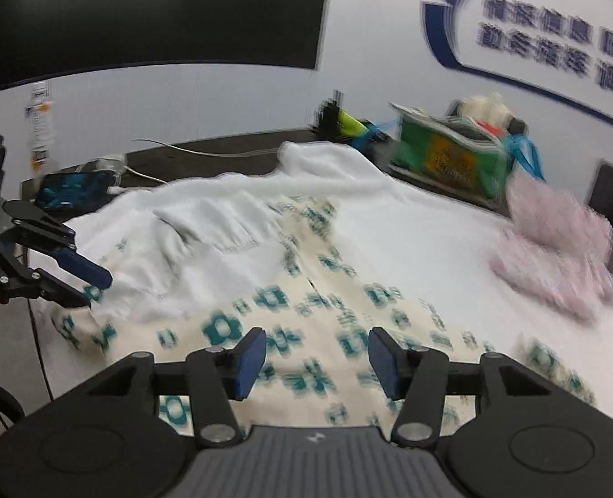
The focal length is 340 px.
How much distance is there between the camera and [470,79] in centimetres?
212.9

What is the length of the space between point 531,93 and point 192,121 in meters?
2.372

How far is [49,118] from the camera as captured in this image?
0.445 metres

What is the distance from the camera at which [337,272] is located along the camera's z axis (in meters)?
0.328

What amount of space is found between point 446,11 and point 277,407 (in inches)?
116.48

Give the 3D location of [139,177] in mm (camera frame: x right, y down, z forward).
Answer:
(-317, -137, 574)

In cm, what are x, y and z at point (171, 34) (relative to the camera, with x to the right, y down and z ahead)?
(-80.7, -126.8, 158.0)

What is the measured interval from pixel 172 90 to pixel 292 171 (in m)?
1.680

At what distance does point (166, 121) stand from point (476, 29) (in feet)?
7.694

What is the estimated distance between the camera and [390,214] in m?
0.521

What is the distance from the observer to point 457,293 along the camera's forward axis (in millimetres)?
351

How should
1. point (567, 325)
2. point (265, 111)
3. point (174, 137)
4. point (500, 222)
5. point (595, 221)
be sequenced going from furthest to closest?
point (265, 111)
point (174, 137)
point (500, 222)
point (595, 221)
point (567, 325)

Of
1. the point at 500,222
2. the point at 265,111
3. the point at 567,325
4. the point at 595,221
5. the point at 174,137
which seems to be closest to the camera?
the point at 567,325

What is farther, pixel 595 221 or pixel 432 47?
pixel 432 47

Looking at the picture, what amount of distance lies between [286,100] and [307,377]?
254.6cm

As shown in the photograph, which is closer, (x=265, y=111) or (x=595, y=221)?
(x=595, y=221)

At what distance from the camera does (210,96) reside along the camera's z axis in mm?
1992

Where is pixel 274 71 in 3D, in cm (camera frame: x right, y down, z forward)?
(-24.8, -131.1, 223.1)

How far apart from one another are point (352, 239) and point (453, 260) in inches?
5.45

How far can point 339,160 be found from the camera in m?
0.612

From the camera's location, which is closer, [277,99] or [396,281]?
[396,281]

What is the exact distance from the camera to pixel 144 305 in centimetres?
27.7

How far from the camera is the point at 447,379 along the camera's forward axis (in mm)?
77
